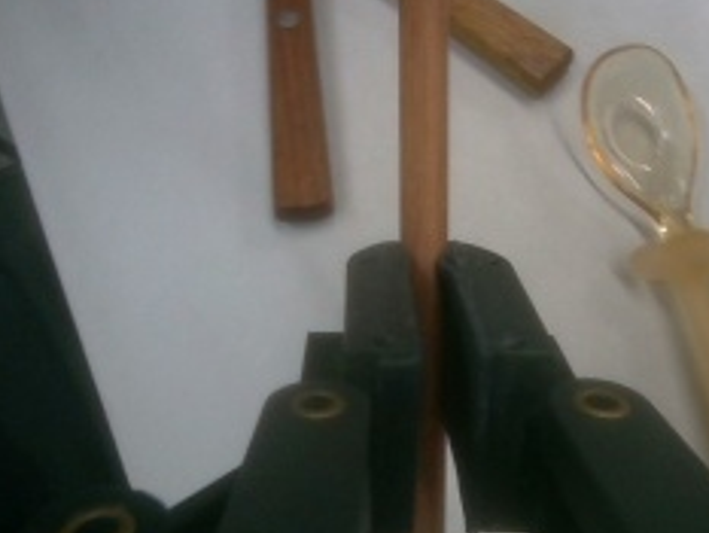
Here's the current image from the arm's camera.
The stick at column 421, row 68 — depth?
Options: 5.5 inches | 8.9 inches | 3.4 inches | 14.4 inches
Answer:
3.4 inches
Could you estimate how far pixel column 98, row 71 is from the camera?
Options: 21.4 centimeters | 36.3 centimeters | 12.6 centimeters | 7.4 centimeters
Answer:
21.4 centimeters
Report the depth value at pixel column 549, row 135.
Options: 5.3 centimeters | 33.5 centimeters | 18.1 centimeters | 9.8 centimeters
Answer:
18.1 centimeters
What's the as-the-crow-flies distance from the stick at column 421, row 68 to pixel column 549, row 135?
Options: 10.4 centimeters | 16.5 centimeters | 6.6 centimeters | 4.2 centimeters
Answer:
10.4 centimeters
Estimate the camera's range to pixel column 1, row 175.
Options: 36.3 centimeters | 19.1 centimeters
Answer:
36.3 centimeters
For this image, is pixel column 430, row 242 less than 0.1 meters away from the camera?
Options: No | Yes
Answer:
Yes
